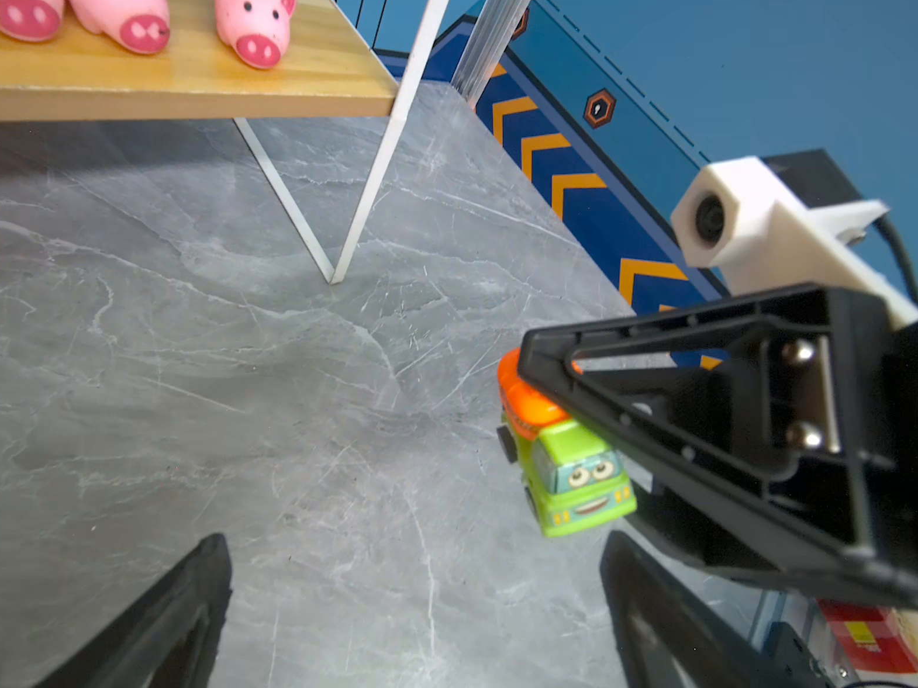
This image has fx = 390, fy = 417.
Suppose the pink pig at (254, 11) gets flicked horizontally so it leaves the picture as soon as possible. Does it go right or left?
Left

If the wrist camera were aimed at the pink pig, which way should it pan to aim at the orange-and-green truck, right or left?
Right

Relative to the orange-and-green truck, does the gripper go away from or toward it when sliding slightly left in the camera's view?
Away from

